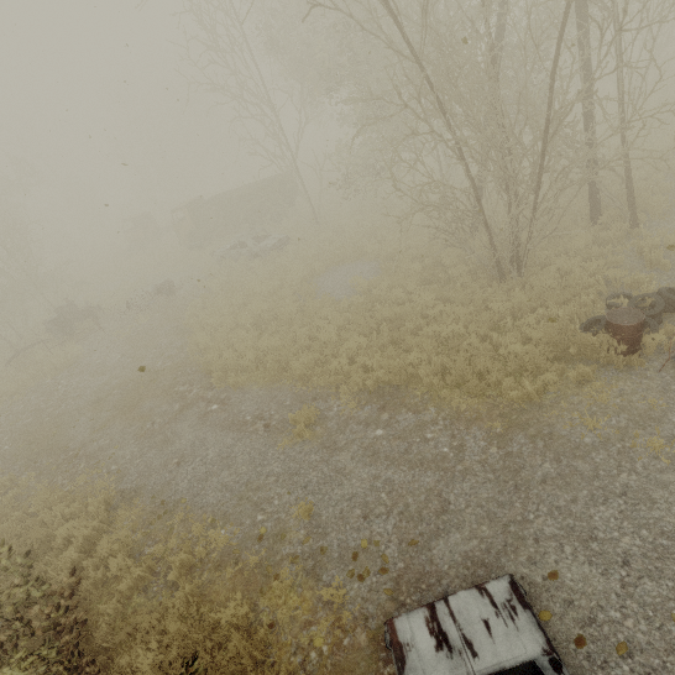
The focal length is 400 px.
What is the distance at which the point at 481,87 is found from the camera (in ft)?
29.0

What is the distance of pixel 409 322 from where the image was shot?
10804 millimetres

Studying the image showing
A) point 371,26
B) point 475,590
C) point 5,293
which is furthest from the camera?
point 5,293

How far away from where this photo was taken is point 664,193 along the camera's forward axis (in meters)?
12.3

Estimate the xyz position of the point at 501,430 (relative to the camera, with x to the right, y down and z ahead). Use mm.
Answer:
(2992, 1708, 7079)

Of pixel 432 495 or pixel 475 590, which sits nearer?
pixel 475 590

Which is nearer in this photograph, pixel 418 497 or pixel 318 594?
pixel 318 594

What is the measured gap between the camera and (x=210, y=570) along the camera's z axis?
261 inches

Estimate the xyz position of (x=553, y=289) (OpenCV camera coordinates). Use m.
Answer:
(5.33, -1.16, 9.72)

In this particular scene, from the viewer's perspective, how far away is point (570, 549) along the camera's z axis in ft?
16.3

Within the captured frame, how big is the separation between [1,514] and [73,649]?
5562 mm

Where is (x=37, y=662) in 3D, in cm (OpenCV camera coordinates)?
(-373, 405, 483)

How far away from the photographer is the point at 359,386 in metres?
9.35

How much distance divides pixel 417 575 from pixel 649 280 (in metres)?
8.21

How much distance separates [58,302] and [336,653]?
22766 mm

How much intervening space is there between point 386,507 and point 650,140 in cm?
1849

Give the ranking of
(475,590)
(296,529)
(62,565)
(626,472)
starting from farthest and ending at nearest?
1. (62,565)
2. (296,529)
3. (626,472)
4. (475,590)

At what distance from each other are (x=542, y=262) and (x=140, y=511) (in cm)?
1190

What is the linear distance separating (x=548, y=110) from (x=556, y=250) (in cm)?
456

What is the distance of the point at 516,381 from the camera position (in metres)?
7.95

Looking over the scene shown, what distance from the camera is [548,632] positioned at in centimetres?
434

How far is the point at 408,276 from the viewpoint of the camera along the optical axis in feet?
43.8

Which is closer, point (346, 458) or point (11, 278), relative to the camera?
point (346, 458)
